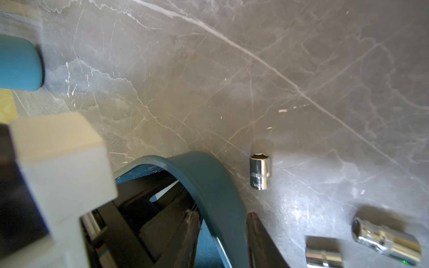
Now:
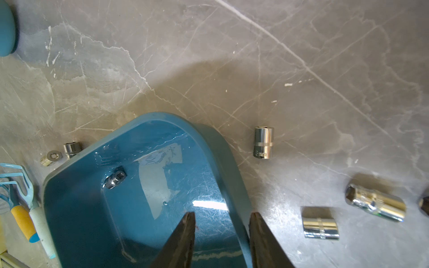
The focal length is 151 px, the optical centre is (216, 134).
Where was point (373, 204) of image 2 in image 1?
[381, 243]
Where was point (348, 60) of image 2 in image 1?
[346, 83]
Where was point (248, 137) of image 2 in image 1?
[246, 164]
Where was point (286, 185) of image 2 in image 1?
[287, 213]
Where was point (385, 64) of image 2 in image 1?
[390, 87]
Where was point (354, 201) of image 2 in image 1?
[360, 238]
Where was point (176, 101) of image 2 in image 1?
[175, 128]
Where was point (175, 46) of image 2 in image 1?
[171, 75]
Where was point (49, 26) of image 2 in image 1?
[67, 62]
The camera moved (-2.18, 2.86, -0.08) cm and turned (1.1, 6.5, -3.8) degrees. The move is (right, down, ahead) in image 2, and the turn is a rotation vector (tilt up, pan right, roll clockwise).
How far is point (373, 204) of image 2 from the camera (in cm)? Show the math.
In image 1: (381, 243)
Lens distortion: small, but non-square pixels can throw off triangulation
Depth by eye: about 11.0 cm
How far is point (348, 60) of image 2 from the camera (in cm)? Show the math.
In image 1: (346, 83)
Lens distortion: small, but non-square pixels can throw off triangulation
Depth by eye: about 11.8 cm
